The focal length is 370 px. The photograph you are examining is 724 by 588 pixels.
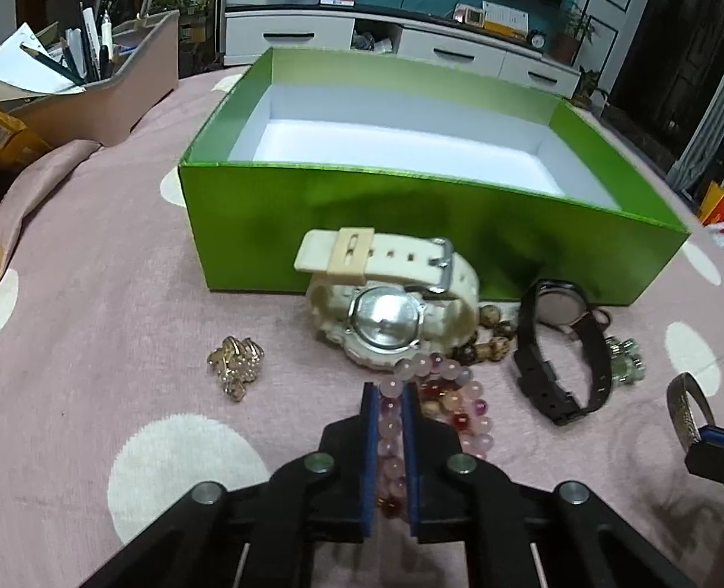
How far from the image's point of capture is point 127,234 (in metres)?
0.193

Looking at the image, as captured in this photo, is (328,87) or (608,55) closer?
(328,87)

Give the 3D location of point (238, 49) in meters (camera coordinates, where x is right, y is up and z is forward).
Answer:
(-0.598, 1.137, 1.348)

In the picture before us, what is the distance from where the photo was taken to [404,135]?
0.308 metres

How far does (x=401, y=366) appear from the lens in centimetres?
13.6

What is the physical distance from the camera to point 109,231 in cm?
19.3

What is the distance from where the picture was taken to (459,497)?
0.068 metres

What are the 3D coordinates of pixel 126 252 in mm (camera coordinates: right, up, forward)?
(-141, 25, 184)

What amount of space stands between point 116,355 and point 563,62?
102.59 inches

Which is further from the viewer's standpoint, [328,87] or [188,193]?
[328,87]

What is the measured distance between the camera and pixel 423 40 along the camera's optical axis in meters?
1.473

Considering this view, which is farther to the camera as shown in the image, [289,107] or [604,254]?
[289,107]

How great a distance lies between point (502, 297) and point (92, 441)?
22.0 centimetres

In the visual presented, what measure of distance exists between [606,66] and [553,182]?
2751mm

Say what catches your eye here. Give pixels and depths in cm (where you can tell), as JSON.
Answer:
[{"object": "black watch", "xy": [560, 363]}, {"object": "cream watch", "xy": [388, 304], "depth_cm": 15.8}, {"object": "gold brooch", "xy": [237, 366], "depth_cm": 13.6}, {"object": "pink bead bracelet", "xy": [391, 434]}, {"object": "open green box", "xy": [424, 221], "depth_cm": 14.7}]

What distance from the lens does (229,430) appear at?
13.3 centimetres

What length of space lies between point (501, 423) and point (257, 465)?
0.107m

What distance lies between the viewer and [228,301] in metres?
0.173
